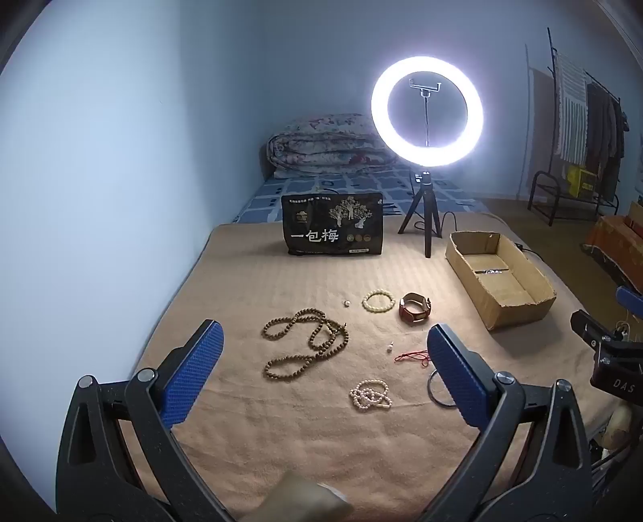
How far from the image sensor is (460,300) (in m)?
0.43

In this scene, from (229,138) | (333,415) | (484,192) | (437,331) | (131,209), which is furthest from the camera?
(484,192)

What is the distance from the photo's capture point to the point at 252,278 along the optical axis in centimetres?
54.1

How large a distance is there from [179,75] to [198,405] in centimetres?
75.6

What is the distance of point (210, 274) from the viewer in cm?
56.0

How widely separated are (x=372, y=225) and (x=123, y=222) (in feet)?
1.76

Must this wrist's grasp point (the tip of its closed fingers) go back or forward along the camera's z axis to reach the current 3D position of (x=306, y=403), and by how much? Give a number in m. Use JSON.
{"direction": "forward", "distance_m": 0.164}

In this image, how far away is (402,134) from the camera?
0.50 meters

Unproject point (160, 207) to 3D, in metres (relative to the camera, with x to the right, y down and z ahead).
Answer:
(-0.370, -0.106, 0.469)

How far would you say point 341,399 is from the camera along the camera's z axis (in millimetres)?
297

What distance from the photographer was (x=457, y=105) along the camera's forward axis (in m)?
0.42

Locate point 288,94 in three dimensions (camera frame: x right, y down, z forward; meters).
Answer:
(-0.227, -1.049, 1.383)

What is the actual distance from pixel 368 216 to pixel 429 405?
418mm

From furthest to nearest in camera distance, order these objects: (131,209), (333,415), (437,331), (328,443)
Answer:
(131,209)
(333,415)
(328,443)
(437,331)

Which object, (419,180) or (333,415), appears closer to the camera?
(333,415)

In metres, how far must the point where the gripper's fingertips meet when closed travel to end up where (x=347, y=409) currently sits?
0.23

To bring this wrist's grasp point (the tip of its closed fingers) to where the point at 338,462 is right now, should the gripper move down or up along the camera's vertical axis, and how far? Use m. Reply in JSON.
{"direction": "down", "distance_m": 0.218}

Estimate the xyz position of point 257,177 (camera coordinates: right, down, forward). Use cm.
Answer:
(-33.2, -38.7, 118.9)

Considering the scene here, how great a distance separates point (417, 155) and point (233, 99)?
0.79 m

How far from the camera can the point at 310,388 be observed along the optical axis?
1.037ft

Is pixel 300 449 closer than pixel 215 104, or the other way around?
pixel 300 449

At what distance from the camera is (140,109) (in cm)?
34.8

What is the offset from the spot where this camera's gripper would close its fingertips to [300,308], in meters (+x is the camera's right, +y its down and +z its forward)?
(-0.041, 0.068, 0.324)

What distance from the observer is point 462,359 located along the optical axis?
7.6 cm

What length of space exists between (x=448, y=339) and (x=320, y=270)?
469 millimetres

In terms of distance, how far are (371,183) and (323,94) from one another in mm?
784

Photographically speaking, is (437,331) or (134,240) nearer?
(437,331)
